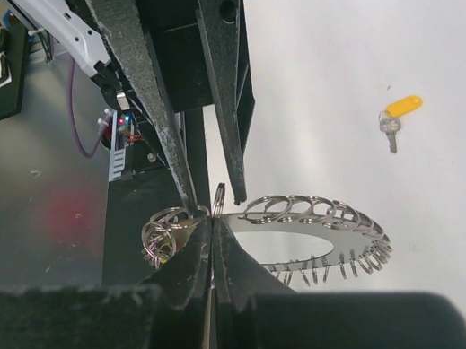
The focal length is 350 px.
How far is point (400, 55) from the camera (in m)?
0.501
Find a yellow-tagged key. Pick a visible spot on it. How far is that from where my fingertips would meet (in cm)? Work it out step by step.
Where the fingertips would meet: at (212, 228), depth ~ 14.9 cm
Yellow-tagged key: at (410, 103), depth ~ 46.0 cm
Forward = object depth - fingertip depth = 46.0 - 14.9 = 31.1 cm
Right of the fingertips ~ 26.0 cm
Down from the fingertips ~ -12.8 cm
Straight-line distance = sqrt(forward**2 + right**2 + down**2) = sqrt(31.1**2 + 26.0**2 + (-12.8)**2) = 42.5 cm
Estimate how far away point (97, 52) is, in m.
0.437
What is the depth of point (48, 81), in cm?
72.3
